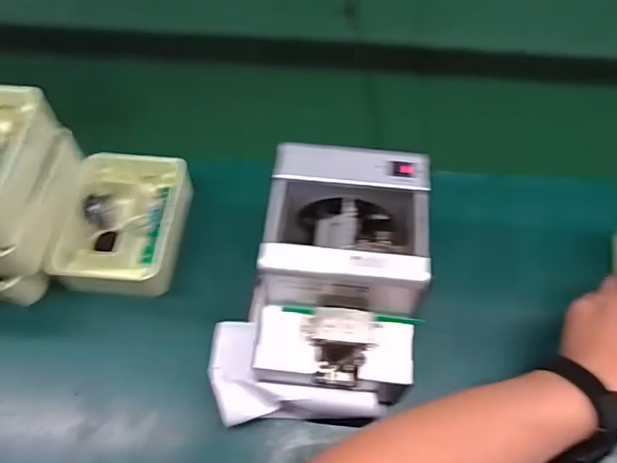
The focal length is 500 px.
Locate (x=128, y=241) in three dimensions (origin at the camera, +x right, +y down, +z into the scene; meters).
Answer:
(-0.183, 0.010, 0.507)

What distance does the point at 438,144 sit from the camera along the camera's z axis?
71.8cm

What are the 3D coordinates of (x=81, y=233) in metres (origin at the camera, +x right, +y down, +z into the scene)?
(-0.233, 0.002, 0.512)

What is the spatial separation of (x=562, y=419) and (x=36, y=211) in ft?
1.529

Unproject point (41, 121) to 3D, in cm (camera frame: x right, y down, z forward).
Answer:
(-24.6, -10.1, 45.8)

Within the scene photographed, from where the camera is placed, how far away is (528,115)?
0.665 metres

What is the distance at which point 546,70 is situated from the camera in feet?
2.148

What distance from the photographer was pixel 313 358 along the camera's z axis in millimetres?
400

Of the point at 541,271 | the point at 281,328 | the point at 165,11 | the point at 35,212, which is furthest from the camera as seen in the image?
the point at 165,11

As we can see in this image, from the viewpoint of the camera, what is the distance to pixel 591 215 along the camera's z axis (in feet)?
1.699

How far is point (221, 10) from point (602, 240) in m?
0.818

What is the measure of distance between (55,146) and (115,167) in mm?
79

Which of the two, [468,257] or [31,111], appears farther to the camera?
[468,257]

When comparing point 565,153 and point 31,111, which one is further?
point 565,153

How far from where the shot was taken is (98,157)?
1.786ft

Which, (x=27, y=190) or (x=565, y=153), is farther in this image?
(x=565, y=153)

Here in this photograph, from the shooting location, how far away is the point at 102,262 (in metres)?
0.495

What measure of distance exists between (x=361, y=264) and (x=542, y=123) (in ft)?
1.407

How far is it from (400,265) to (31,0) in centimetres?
78.1

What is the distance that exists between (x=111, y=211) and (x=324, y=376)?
29.0 cm

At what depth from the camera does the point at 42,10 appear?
2.694 ft

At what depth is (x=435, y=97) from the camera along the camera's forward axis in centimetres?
71.3

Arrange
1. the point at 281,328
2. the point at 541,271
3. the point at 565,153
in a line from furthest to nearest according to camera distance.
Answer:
1. the point at 565,153
2. the point at 541,271
3. the point at 281,328
